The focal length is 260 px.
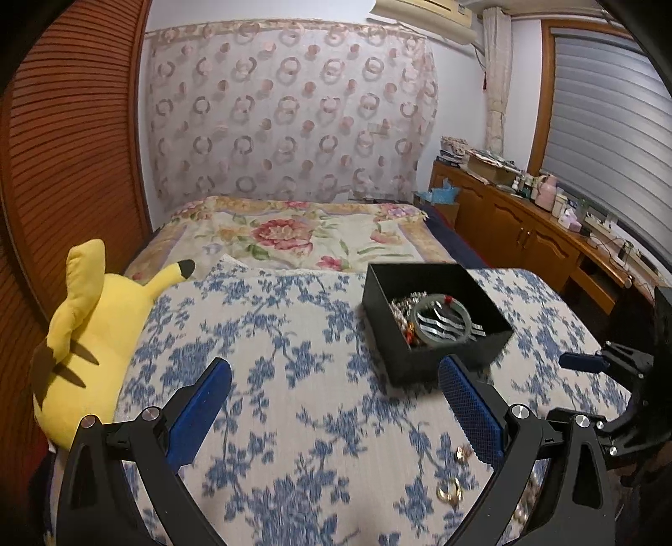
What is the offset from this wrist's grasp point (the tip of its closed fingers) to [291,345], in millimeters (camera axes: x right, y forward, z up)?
(-45, 126, -26)

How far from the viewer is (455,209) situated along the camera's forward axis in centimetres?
174.7

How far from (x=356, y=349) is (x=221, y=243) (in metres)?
0.849

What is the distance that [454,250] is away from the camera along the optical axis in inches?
42.88

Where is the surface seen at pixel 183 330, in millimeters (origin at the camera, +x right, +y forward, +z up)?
(-170, 251, -50)

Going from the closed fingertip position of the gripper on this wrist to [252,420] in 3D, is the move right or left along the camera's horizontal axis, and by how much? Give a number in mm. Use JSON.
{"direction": "left", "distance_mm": 68}

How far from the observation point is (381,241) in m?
1.084

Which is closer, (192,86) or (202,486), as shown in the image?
(202,486)

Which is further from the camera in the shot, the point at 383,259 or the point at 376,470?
the point at 383,259

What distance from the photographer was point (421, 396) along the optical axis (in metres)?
0.218

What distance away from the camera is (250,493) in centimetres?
13.4

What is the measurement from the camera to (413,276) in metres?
0.304

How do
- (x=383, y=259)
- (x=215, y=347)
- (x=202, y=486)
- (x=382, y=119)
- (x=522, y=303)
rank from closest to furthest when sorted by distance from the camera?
(x=202, y=486) → (x=215, y=347) → (x=522, y=303) → (x=383, y=259) → (x=382, y=119)

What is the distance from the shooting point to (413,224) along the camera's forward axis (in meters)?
1.254

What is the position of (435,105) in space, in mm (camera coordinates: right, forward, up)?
(841, 1664, 1515)

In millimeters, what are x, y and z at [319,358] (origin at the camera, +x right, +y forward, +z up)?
(-16, 246, -71)

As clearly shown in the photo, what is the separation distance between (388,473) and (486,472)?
0.298 ft

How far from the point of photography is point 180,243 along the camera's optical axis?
85.0cm

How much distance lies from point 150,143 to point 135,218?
1.130 metres

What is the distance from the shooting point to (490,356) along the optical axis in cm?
22.9

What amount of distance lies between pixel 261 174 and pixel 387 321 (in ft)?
6.272

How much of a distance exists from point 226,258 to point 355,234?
570 millimetres

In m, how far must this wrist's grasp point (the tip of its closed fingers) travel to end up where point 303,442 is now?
0.103

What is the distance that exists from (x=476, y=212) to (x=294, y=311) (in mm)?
1777

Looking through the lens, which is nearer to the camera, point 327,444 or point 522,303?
point 327,444

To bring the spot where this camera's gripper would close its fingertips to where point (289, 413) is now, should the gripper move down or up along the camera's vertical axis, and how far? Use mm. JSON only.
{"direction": "down", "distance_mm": 72}

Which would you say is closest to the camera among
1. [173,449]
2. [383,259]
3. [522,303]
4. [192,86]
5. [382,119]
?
[173,449]
